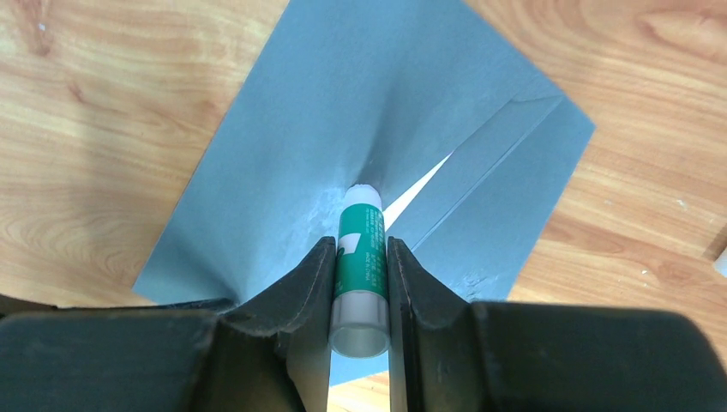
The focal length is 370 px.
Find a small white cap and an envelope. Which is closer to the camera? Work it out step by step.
Small white cap: at (359, 318), depth ≈ 10.7 cm
Envelope: at (389, 86), depth ≈ 15.3 cm
Compare the depths: 10.7 < 15.3
Closer to the camera: small white cap
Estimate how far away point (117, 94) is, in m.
0.161
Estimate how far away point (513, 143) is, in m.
0.160
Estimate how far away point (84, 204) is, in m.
0.188
